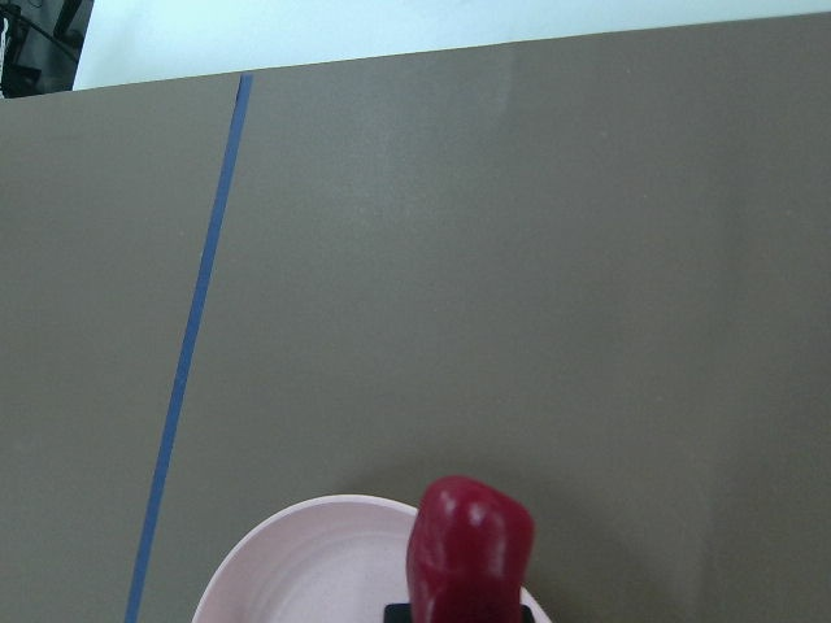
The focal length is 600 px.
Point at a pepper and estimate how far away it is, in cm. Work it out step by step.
Pixel: (471, 539)
Endpoints: (408, 549), (530, 549)
Span in pixels = 530 - 408 = 122 px
Real span ≈ 3.3 cm
Distance = focal length * real span / span in pixels = 600 * 3.3 / 122 = 16.2 cm
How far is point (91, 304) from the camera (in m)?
0.406
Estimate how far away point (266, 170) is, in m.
0.344
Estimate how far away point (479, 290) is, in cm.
26.7
